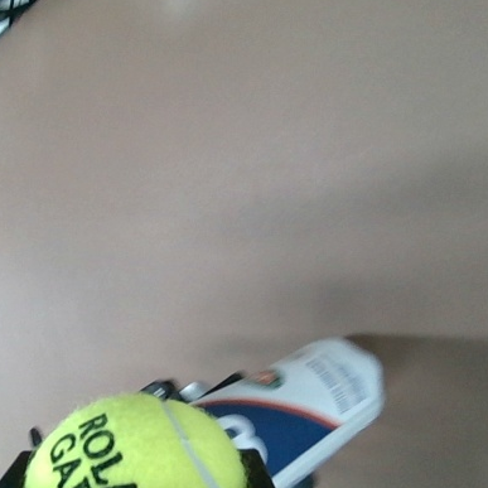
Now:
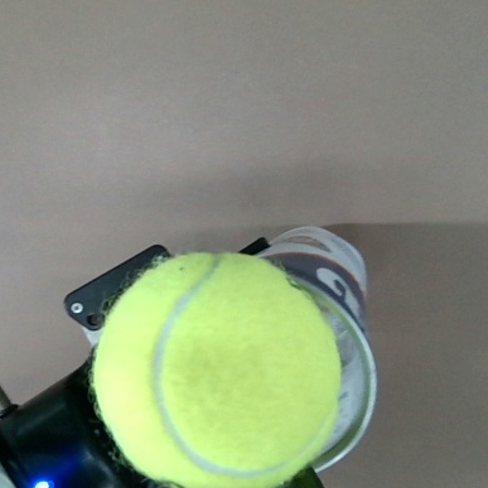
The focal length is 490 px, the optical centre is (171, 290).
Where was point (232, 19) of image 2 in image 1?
[233, 174]
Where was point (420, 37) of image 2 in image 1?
[371, 187]
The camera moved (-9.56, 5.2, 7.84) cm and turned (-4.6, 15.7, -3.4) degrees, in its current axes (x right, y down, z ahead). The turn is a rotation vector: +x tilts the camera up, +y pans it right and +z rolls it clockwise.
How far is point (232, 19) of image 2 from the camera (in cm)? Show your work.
In image 1: (233, 174)
Lens distortion: small
Corrected for the turn = (233, 174) rotated by (4.6, -15.7, 3.4) degrees = (106, 131)
Shift in x = 106 - 232 = -126 px
Pixels from centre = 106 - 171 = -65 px
Depth = (focal length · move right - pixels from centre · move ahead) / shift = (490 · (-9.56) - (-65) · 7.84) / (-126) = (-4684.4 - (-509.6)) / (-126) = -4174.8 / (-126) = 33.1 cm
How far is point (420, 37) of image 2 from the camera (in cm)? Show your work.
In image 1: (371, 187)
Lens distortion: small
Corrected for the turn = (371, 187) rotated by (4.6, -15.7, 3.4) degrees = (236, 161)
Shift in x = 236 - 420 = -184 px
Pixels from centre = 236 - 171 = 65 px
Depth = (focal length · move right - pixels from centre · move ahead) / shift = (490 · (-9.56) - 65 · 7.84) / (-184) = (-4684.4 - 509.6) / (-184) = -5194 / (-184) = 28.2 cm
